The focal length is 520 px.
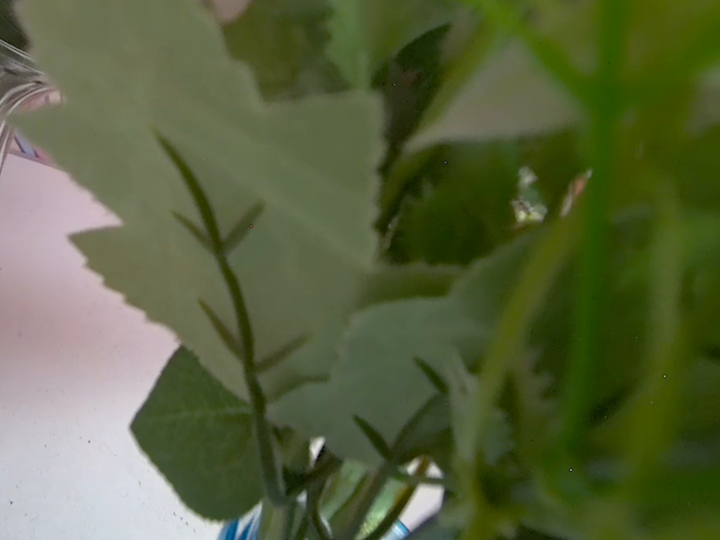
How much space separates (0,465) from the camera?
0.288 metres

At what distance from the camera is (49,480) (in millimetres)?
310

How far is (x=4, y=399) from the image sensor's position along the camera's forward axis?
1.032 feet

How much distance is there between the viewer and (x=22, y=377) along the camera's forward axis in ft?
1.102
